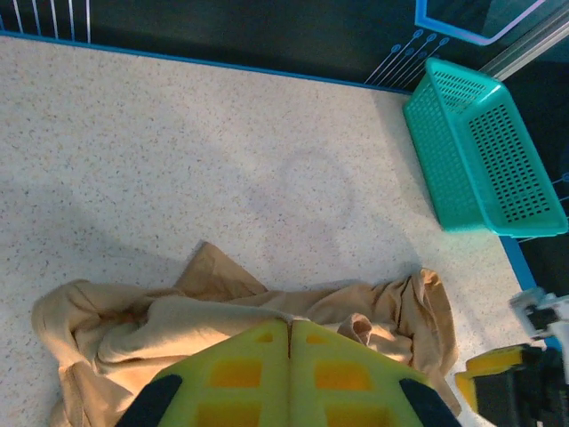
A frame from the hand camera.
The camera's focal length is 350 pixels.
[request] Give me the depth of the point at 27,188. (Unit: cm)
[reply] 36.0 cm
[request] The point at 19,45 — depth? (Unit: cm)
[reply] 41.1 cm
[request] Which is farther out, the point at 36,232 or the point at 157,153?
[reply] The point at 157,153
